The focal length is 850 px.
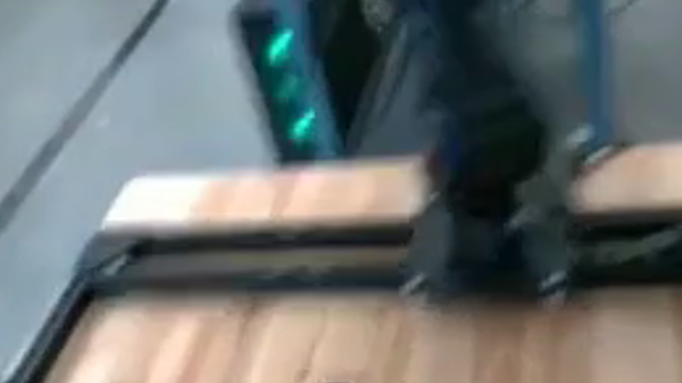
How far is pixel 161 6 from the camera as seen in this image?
4.082 meters

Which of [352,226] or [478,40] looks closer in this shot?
[478,40]

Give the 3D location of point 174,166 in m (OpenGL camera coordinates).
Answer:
(-0.557, 0.079, -2.846)

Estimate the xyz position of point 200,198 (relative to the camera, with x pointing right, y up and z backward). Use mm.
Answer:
(-146, -8, -884)

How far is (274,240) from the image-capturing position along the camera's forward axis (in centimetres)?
78.7

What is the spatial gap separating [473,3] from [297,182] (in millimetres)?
309

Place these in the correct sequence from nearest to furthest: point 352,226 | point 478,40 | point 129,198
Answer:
point 478,40
point 352,226
point 129,198

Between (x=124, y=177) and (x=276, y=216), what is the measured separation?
213.4 cm

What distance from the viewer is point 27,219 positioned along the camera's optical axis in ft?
9.065

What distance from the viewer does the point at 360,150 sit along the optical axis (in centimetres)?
222.0

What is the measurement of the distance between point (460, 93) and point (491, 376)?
0.208 meters

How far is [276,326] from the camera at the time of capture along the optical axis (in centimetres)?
71.1

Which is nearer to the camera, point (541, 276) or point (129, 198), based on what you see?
point (541, 276)

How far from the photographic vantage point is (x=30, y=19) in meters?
4.269

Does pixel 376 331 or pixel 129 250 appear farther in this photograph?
pixel 129 250

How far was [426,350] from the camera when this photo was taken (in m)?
0.649

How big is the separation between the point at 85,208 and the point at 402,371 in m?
2.286

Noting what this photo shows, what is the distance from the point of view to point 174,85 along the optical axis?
10.930 ft

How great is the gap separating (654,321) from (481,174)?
166mm

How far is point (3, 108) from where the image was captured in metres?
3.512

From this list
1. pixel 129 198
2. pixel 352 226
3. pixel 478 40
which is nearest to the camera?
pixel 478 40

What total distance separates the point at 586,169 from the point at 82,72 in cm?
321.7

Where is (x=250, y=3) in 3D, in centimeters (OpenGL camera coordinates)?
(-24.0, 48.7, -228.9)
